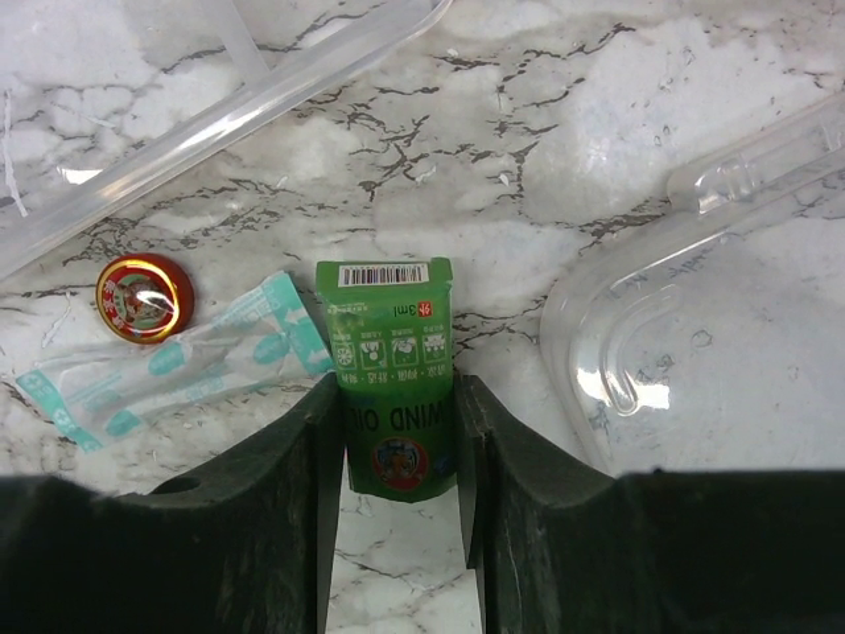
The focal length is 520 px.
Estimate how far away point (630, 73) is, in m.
0.13
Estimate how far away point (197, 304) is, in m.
0.15
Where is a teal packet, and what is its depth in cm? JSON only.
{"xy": [101, 392], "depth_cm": 15.0}
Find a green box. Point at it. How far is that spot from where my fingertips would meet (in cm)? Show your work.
Where the fingertips would meet: at (401, 383), depth ≈ 14.9 cm
Green box: at (388, 309), depth ≈ 12.5 cm
Forward = object depth − fingertip depth = 12.5 − 14.9 = -2.4 cm
Right of the fingertips ≈ -0.2 cm
Down from the fingertips ≈ -2.1 cm
Distance = √(forward² + right² + down²) = √((-2.4)² + (-0.2)² + (-2.1)²) = 3.2 cm
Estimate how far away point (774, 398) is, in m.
0.15
